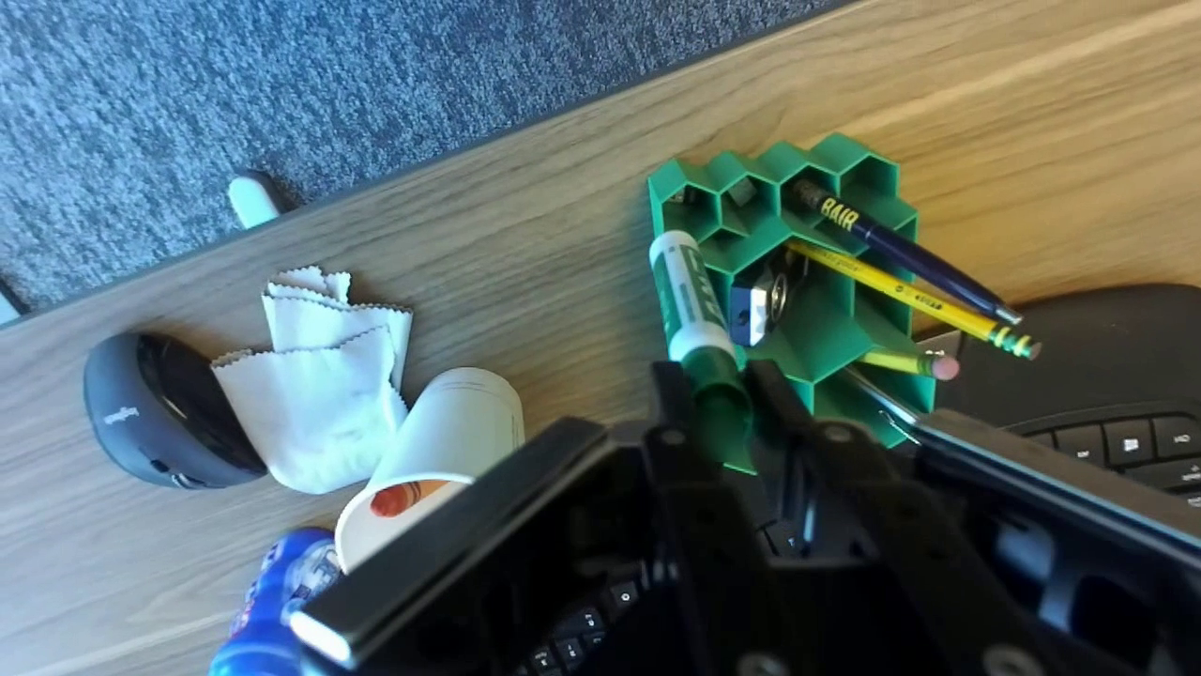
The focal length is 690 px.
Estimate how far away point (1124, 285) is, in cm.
35.4
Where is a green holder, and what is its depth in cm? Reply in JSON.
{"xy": [844, 320], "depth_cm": 29.2}
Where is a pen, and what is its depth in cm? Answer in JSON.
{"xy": [906, 252], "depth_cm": 25.4}
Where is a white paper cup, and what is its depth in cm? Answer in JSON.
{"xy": [464, 425], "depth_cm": 31.4}
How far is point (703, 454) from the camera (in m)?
0.120
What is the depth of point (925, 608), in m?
0.077
